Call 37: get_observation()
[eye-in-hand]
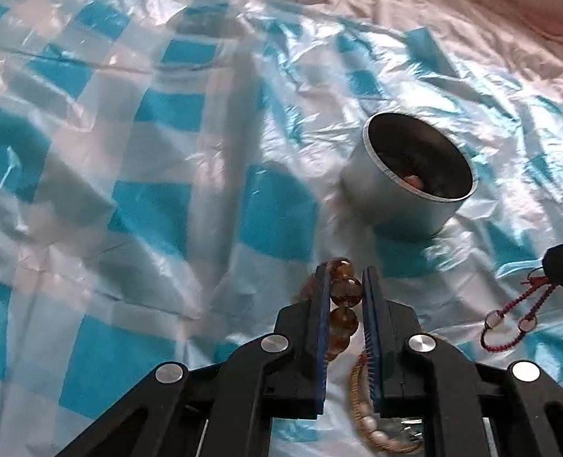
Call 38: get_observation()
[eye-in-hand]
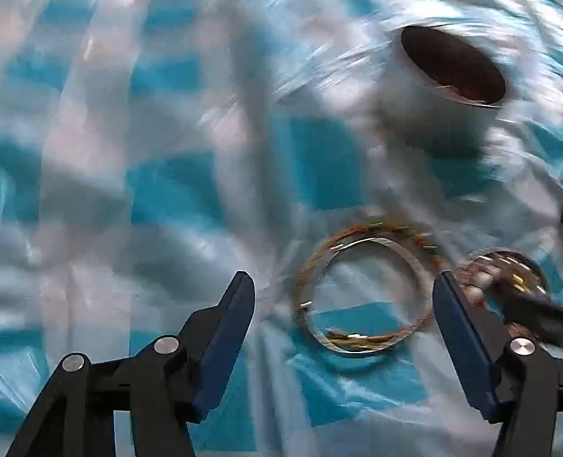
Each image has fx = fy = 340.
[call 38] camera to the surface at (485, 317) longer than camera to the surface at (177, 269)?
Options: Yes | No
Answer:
No
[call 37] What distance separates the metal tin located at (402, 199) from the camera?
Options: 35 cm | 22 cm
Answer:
22 cm
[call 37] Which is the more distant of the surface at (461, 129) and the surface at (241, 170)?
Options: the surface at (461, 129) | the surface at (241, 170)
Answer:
the surface at (461, 129)
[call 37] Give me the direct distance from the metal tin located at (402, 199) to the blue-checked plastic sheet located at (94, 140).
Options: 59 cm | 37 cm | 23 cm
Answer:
23 cm
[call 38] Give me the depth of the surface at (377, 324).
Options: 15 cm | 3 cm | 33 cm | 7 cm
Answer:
15 cm
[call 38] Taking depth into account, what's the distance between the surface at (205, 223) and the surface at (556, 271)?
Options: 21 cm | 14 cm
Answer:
21 cm
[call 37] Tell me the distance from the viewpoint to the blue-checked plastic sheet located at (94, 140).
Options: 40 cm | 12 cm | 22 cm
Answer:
22 cm
